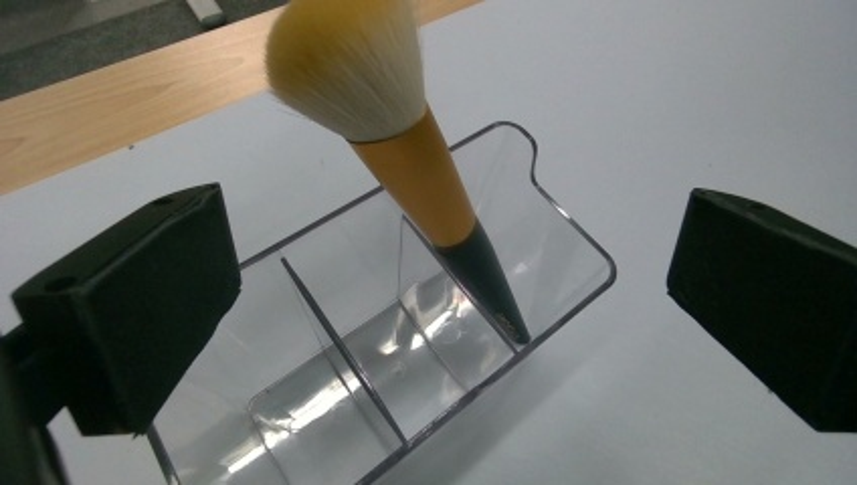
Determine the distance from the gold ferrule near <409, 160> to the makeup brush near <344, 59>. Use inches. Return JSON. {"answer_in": 1.2}
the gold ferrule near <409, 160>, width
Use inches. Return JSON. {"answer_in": 0.7}
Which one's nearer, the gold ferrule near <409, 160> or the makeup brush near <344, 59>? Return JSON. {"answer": "makeup brush"}
